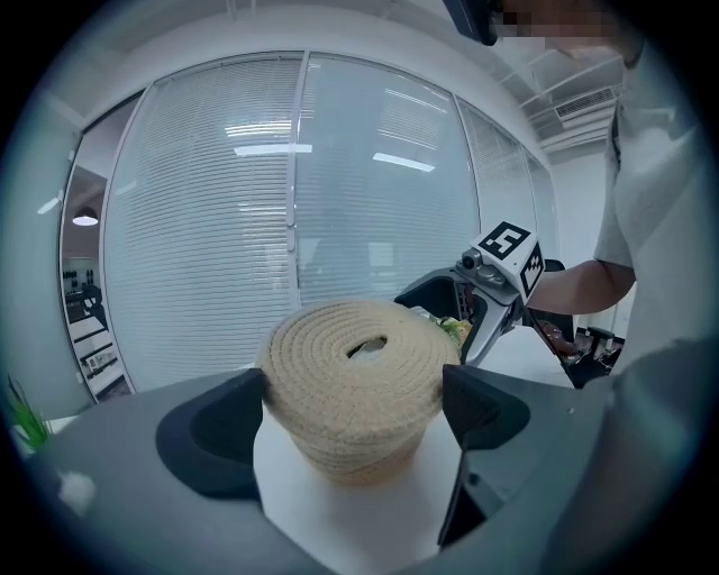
Between the surface at 415,293 and the surface at 202,311, which is further from where the shot was taken? -> the surface at 202,311
Depth comparison between the surface at 284,340 and the surface at 223,346: which is farther? -> the surface at 223,346
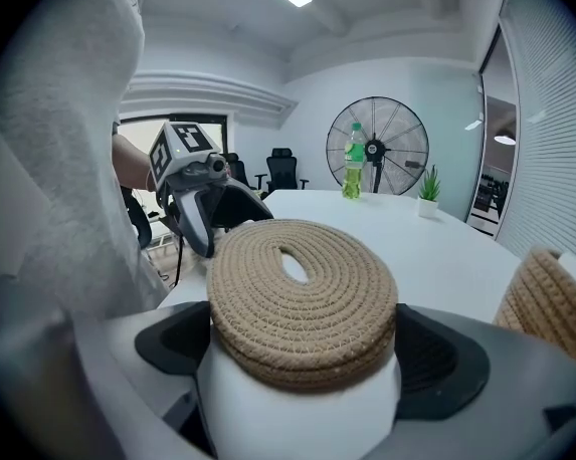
Between the surface at 214,115 and the surface at 210,253, which is further from where the shot was taken? -> the surface at 214,115
Depth comparison between the lid located at 301,294 and the surface at 198,284: which is farther? -> the surface at 198,284
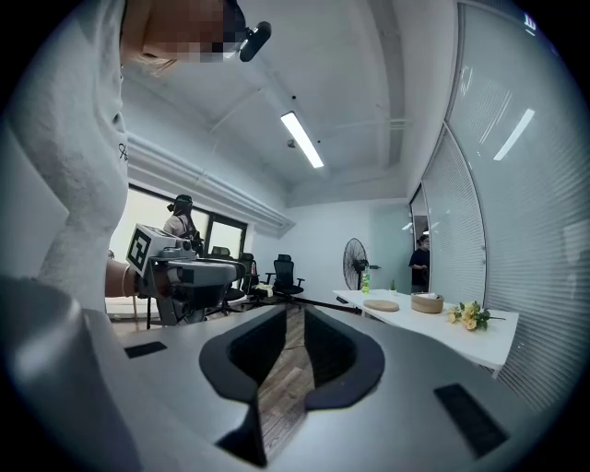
Between the surface at 322,255 and the surface at 393,311, which is further from where the shot was taken? -> the surface at 322,255
Depth comparison between the surface at 197,230 and the surface at 253,229: which is farther? -> the surface at 253,229
